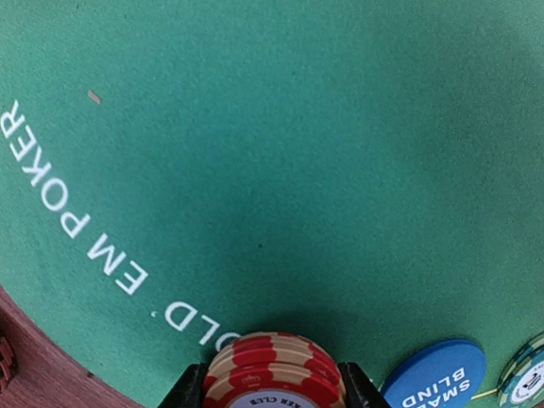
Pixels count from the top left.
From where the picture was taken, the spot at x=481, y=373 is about 10 cm away.
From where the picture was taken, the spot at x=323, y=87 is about 8 cm away.
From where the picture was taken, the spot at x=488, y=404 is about 11 cm away.
